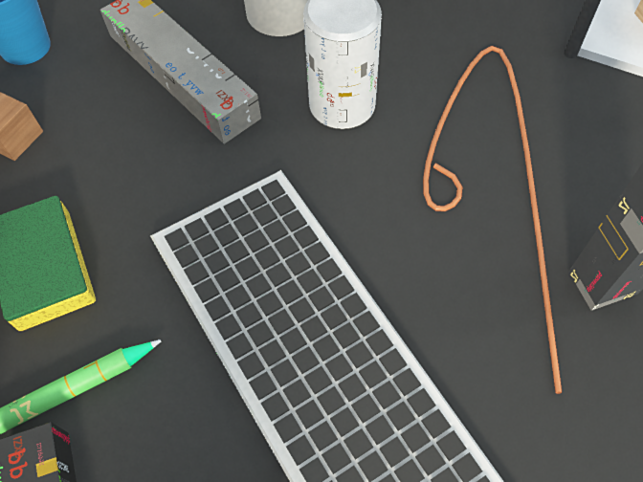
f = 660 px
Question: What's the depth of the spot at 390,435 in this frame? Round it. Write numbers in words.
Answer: forty-nine centimetres

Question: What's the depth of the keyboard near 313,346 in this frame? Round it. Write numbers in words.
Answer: fifty-two centimetres

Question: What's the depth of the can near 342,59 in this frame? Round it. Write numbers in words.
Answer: fifty-six centimetres

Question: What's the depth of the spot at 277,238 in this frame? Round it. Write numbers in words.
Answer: fifty-seven centimetres

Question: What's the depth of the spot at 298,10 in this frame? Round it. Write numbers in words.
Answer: sixty-nine centimetres

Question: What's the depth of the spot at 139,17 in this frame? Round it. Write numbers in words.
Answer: sixty-seven centimetres

